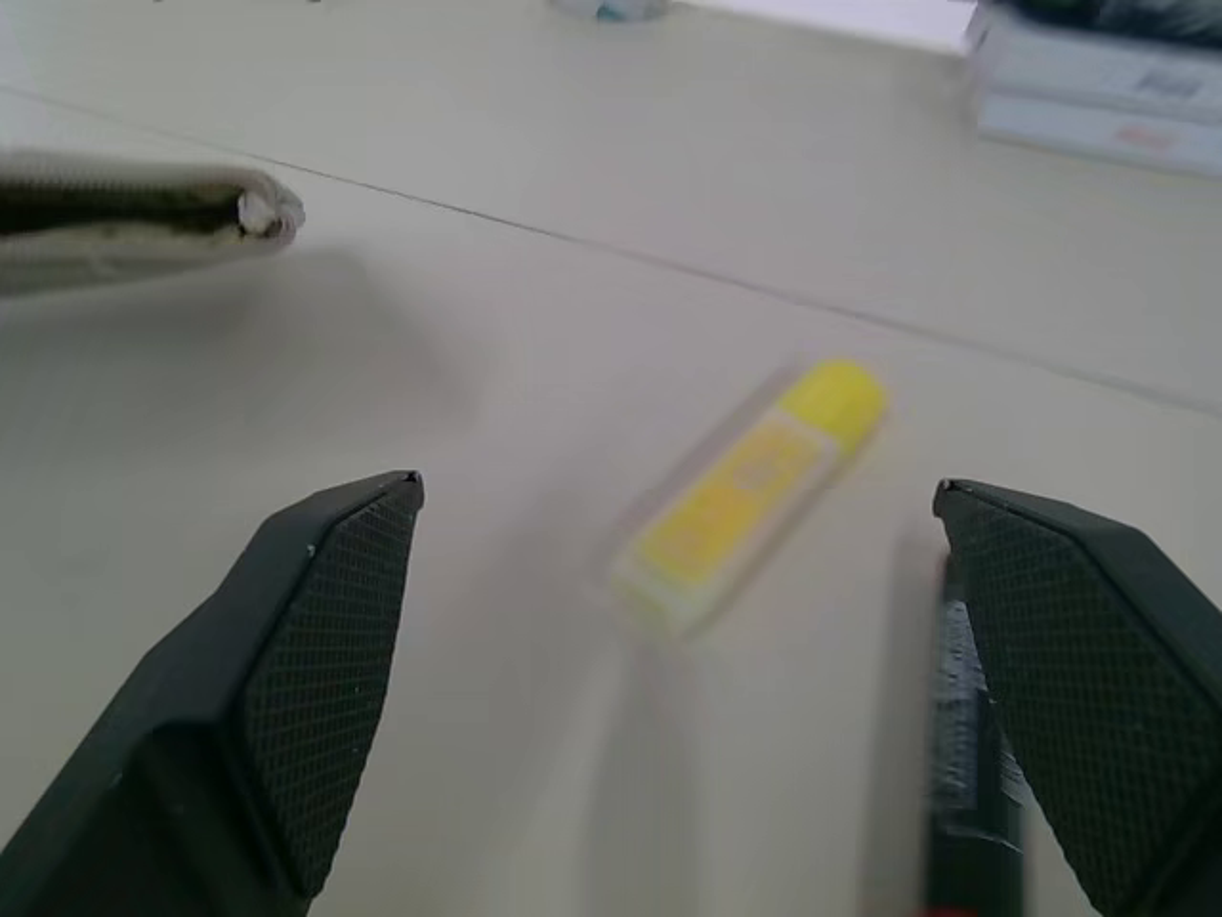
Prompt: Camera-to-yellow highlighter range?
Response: 17.9 cm

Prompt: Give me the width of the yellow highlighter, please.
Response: 2.5 cm

